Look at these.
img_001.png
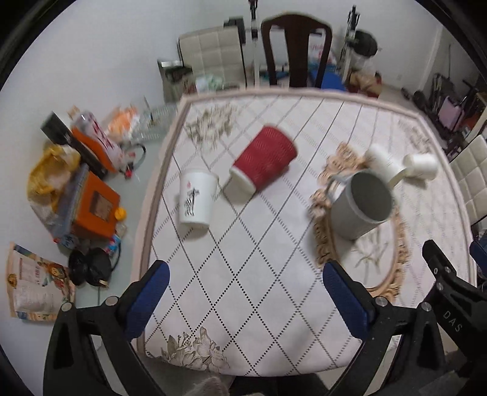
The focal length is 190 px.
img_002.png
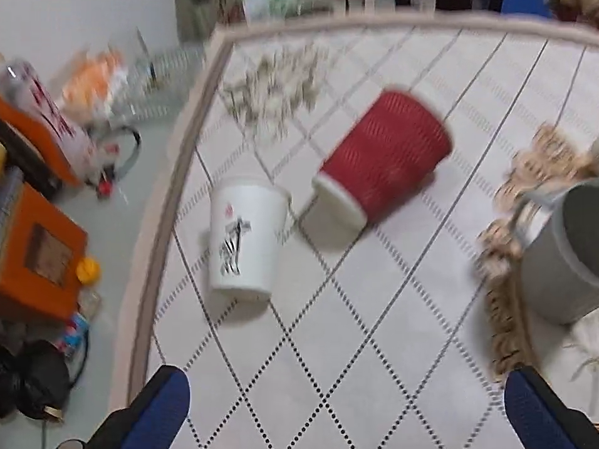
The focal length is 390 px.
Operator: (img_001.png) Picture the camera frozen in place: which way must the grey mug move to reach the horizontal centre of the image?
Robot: Left.
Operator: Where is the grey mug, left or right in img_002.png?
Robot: Right.
